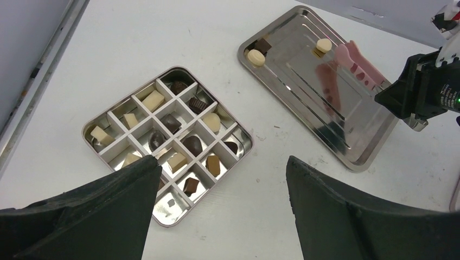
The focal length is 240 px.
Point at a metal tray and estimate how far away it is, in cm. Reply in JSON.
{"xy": [174, 203], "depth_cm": 35.1}
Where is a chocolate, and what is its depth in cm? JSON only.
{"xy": [192, 143], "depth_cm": 36.1}
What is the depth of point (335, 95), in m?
0.503
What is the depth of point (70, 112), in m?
0.365
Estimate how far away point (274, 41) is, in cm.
51.2
